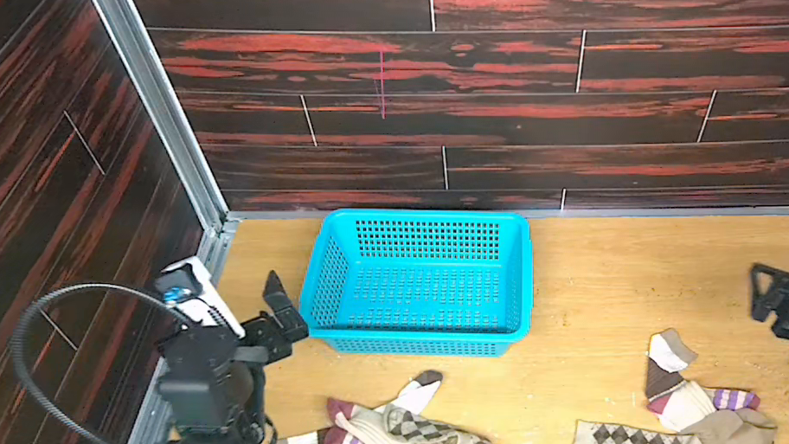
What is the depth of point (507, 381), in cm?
99.8
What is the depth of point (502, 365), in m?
1.028
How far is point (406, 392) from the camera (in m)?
0.978
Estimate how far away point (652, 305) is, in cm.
109.3
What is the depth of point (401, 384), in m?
1.005
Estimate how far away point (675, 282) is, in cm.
112.0
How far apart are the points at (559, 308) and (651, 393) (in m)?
0.214
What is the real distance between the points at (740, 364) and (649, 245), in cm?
27.5
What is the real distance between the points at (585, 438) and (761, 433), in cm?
24.6
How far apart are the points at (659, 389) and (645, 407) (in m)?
0.039
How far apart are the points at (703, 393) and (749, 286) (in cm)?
23.3
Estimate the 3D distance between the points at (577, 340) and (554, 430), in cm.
16.6
